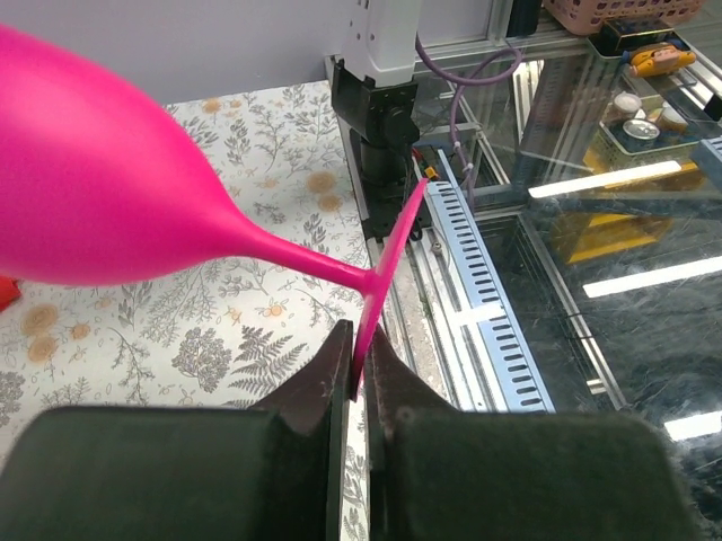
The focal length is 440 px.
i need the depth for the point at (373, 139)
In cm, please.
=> I'd say 46 cm.
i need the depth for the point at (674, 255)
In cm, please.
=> I'd say 48 cm.
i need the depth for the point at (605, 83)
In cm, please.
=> I'd say 66 cm.
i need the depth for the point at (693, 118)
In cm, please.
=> I'd say 60 cm.
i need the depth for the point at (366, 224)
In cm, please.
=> I'd say 52 cm.
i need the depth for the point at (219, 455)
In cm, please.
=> I'd say 3 cm.
